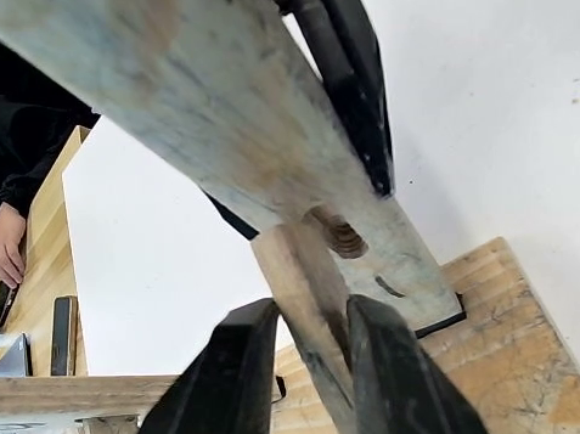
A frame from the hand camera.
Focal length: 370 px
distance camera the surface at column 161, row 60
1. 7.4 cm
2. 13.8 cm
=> 1.
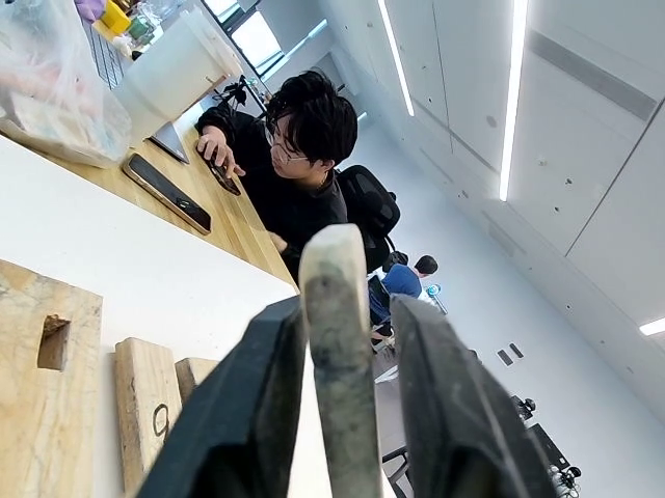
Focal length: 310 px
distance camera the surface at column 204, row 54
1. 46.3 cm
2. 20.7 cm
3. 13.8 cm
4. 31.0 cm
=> 1.
